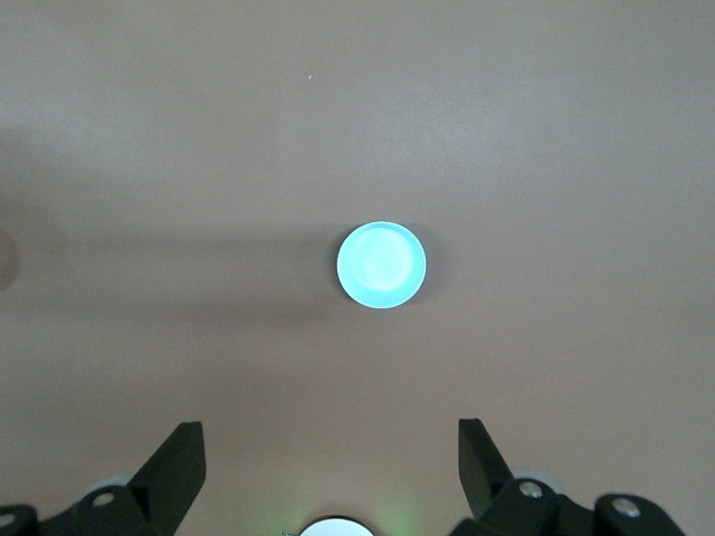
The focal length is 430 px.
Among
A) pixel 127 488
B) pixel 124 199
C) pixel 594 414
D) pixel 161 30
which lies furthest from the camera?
pixel 594 414

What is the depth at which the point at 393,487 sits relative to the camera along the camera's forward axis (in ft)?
2.307

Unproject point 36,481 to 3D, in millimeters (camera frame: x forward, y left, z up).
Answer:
(724, 547, -358)

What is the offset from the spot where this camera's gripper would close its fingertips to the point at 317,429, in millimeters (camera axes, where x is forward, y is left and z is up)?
(523, 57, -194)

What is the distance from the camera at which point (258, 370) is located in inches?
26.34

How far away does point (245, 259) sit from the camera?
2.081 feet

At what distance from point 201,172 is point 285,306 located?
0.226 meters

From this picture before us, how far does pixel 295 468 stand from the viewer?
0.702 metres

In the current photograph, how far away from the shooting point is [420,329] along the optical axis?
64.7cm

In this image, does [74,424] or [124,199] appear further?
[74,424]

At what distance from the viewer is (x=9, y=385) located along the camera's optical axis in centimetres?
68.9

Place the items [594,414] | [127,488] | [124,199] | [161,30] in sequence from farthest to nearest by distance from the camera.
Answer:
[594,414] → [124,199] → [161,30] → [127,488]

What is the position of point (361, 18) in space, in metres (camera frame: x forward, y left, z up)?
(0.561, -0.001, 0.329)

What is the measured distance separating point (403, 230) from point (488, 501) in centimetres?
49.0

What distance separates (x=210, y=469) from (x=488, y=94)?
71.6 cm

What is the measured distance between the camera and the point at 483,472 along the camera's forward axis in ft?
0.381

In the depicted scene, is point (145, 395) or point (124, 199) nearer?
point (124, 199)

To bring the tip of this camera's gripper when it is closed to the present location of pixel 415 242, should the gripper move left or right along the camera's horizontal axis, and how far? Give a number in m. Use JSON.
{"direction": "right", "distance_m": 0.086}

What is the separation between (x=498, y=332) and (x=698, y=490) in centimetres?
42.4

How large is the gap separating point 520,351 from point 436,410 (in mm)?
157

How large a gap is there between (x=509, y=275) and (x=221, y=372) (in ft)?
1.512

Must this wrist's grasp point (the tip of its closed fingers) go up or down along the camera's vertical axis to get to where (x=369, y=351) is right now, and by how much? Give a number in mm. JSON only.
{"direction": "down", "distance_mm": 64}

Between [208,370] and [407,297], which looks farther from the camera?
[208,370]

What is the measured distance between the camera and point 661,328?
63.1cm

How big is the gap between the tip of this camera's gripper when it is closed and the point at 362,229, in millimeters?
448

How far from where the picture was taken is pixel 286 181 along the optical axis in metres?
0.608

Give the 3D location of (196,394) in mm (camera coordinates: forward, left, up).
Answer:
(682, 260, -198)
